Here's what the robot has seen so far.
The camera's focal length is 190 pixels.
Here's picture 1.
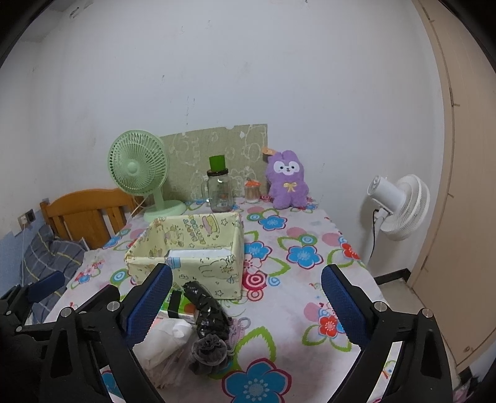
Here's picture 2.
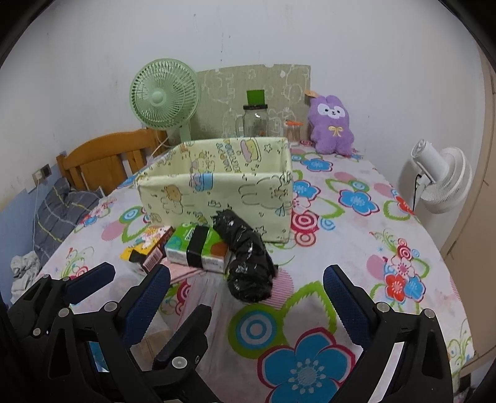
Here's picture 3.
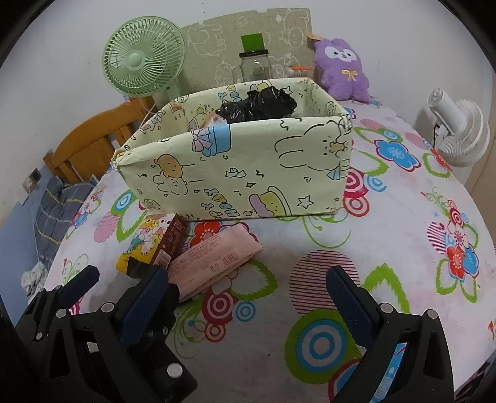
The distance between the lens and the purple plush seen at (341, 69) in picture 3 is 13.1 inches.
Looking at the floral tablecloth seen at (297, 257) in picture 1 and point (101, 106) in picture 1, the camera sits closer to the floral tablecloth seen at (297, 257) in picture 1.
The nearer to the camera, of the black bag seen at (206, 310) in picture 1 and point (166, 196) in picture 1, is the black bag seen at (206, 310) in picture 1.
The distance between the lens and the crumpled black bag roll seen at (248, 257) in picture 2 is 6.8 inches.
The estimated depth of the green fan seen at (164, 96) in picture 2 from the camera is 15.5 inches.
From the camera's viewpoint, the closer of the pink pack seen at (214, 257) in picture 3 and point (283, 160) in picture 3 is point (283, 160) in picture 3.
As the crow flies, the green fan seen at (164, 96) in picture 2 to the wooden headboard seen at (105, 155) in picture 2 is 23.8 inches.
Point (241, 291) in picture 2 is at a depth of 6.4 inches.
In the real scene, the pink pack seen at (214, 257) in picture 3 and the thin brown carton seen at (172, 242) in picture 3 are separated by 1.7 inches, point to point.
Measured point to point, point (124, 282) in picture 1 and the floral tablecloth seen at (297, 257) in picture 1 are 15.4 inches apart.
